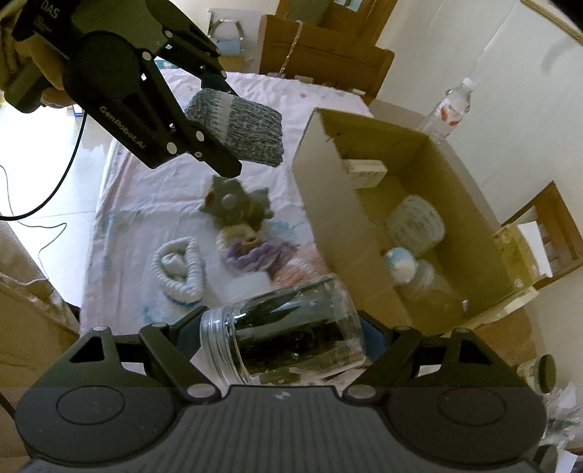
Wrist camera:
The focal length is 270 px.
[request] So how much further back is the point at <223, 264> than the point at <110, 291>, then?
[reply] Around 53 mm
[request] Find the depth of the point at <99, 145>.
[reply] Around 1221 mm
[request] farther from camera: the point at <457, 175> than the point at <312, 456>? Return a boolean.
[reply] True
[request] I need to know which of the point at <315, 178> and the point at <81, 252> is farther from the camera.
[reply] The point at <81, 252>
